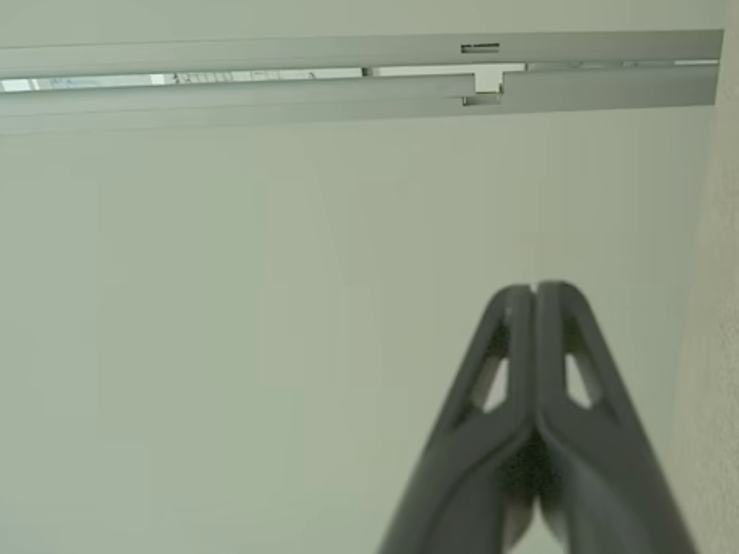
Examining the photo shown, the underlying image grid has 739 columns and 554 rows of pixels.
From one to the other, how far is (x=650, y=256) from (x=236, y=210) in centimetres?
42.8

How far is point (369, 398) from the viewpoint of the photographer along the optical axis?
947mm

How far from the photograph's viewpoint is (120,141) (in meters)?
0.783

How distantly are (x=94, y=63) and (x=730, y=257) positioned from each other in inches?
22.95

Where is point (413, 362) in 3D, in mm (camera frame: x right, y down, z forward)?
(51, 98, 914)

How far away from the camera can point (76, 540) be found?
3.715ft

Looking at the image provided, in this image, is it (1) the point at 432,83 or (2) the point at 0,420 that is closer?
(1) the point at 432,83

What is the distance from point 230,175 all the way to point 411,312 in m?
0.239

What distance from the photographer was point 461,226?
808 millimetres

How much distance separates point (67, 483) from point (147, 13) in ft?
2.021

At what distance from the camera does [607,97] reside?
71.1 centimetres

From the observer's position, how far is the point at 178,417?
0.970m

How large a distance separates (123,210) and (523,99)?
40.3 cm

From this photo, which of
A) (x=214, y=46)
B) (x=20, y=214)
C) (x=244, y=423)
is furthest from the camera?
(x=244, y=423)

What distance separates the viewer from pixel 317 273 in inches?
33.75

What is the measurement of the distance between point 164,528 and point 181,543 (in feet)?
0.110

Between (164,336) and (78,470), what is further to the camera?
(78,470)

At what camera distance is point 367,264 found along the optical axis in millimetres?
845

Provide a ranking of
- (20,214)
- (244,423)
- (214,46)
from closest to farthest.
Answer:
1. (214,46)
2. (20,214)
3. (244,423)

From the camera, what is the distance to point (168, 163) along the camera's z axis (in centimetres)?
79.3

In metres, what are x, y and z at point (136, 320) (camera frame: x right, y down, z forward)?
(-0.242, 0.046, 0.894)

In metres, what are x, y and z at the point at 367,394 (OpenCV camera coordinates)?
(0.000, 0.138, 0.947)

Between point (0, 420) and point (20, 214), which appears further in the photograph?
point (0, 420)
